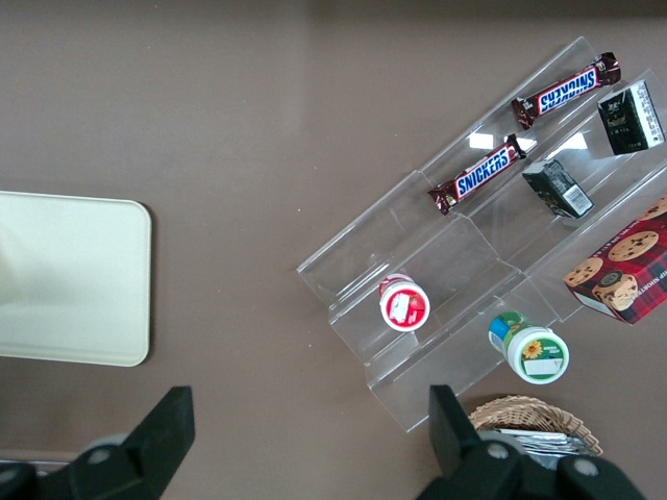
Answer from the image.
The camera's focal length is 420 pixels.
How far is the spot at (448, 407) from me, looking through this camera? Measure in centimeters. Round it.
12

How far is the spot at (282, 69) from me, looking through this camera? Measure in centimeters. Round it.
58

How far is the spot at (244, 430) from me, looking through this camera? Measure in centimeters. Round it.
64

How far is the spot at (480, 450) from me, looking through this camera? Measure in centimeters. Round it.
10

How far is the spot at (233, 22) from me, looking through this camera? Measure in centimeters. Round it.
57

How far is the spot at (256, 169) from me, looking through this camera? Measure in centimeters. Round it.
59

